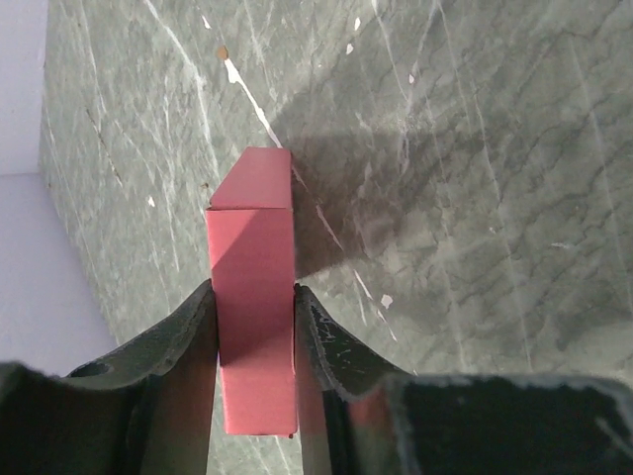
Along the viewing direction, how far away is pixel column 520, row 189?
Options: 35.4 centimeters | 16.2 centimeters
16.2 centimeters
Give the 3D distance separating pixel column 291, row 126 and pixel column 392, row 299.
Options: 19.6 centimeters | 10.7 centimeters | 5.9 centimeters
10.7 centimeters
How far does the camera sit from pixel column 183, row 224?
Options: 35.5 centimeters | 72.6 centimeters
35.5 centimeters
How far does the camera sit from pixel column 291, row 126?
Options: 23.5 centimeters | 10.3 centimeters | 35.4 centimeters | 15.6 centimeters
23.5 centimeters
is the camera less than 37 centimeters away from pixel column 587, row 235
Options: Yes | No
Yes
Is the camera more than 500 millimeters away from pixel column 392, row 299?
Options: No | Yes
No
